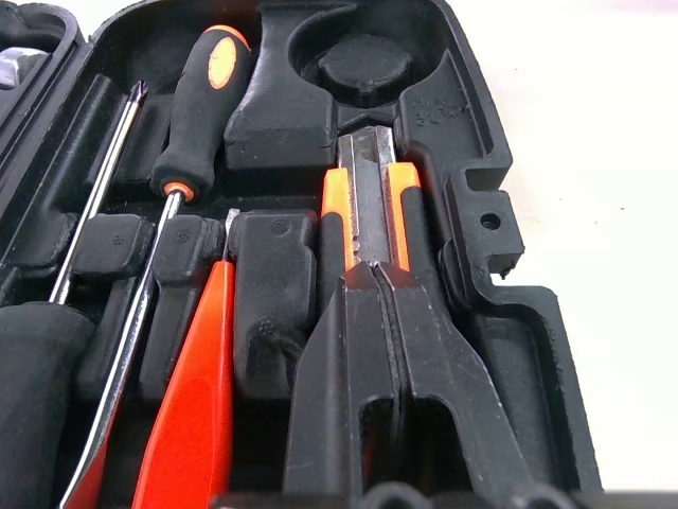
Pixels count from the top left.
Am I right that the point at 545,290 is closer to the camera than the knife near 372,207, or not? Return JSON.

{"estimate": true}

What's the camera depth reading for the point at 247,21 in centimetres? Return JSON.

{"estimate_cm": 17.4}

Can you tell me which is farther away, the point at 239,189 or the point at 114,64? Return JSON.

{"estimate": "point at 114,64"}

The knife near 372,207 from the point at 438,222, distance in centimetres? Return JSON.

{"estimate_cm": 1.9}

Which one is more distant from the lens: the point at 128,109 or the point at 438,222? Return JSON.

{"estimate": "point at 128,109"}

